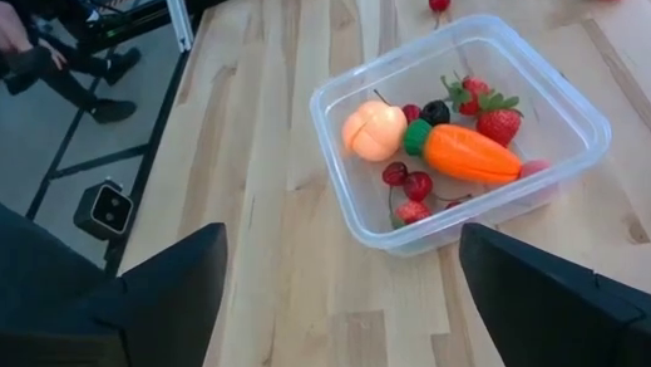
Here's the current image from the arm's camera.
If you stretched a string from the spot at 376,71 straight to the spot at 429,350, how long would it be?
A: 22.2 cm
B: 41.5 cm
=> A
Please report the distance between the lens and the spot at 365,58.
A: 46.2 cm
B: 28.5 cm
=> A
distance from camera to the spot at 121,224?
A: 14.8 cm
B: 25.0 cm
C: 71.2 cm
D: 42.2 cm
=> D
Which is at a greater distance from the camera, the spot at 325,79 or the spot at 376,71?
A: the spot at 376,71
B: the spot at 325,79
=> B
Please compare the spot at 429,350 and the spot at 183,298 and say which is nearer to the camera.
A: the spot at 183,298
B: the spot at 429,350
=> A
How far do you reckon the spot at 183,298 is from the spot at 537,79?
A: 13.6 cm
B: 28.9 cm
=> B
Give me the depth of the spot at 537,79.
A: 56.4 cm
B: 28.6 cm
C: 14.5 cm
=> B
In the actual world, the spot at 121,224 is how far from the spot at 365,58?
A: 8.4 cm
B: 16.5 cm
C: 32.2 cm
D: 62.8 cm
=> C
